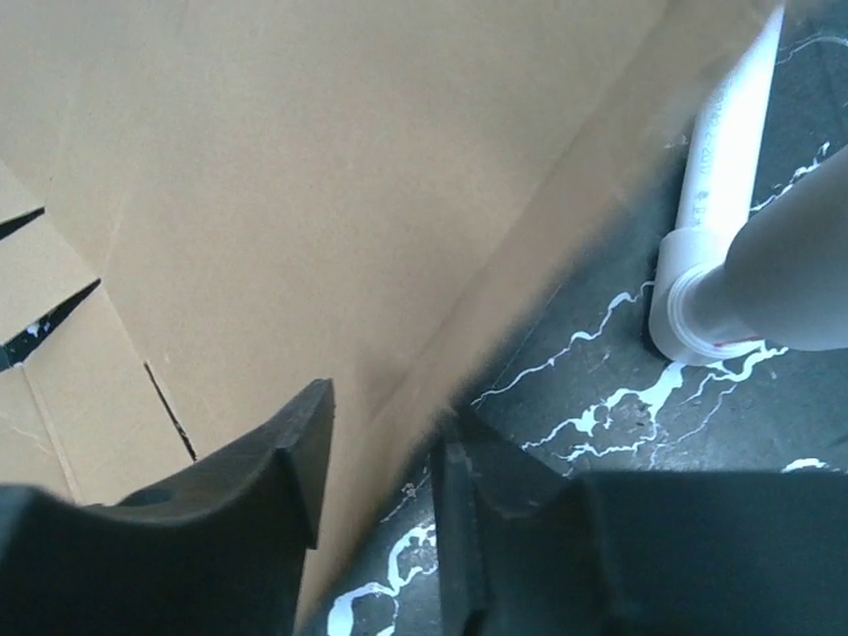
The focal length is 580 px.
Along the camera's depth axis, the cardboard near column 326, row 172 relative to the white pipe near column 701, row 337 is farther.
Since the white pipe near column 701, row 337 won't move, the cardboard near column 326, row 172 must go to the right in the image to meet it.
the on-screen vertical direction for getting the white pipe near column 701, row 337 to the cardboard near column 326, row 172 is up
